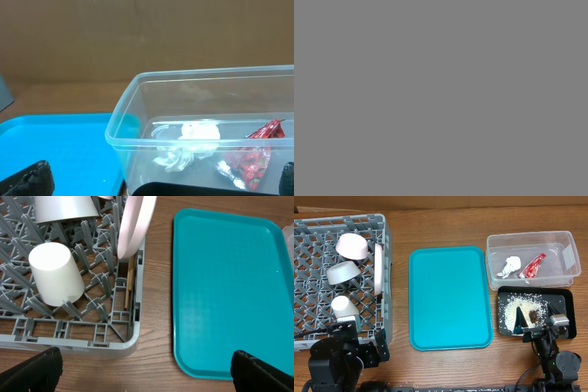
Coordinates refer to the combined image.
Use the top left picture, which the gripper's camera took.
What's the approach distance from the fingertips to the tub @ (254, 114), in cm?
29.3
Left or right of the gripper: the tub @ (254, 114)?
right
